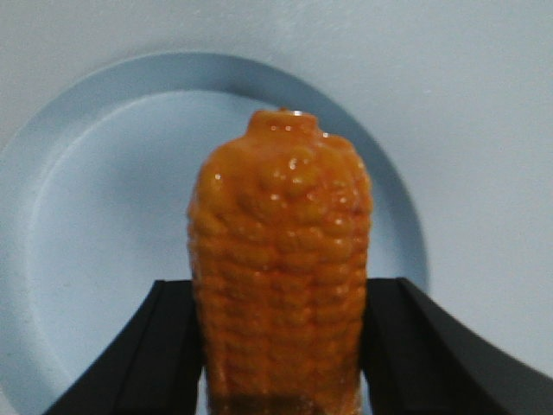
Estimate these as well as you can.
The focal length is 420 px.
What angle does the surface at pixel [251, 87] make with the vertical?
50 deg
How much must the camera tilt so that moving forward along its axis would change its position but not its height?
86 deg
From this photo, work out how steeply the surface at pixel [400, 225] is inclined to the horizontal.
36 deg
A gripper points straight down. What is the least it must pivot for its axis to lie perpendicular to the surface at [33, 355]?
28 deg
